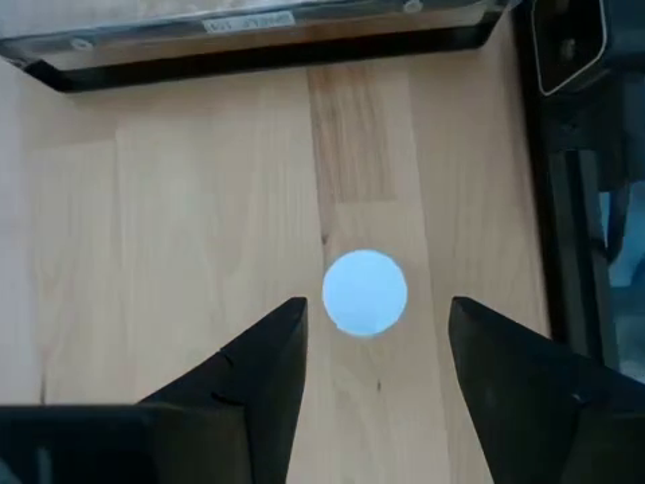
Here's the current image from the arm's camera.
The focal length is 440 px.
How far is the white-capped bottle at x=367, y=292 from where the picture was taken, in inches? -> 5.3 inches
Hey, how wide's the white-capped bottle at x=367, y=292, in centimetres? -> 2.6 centimetres
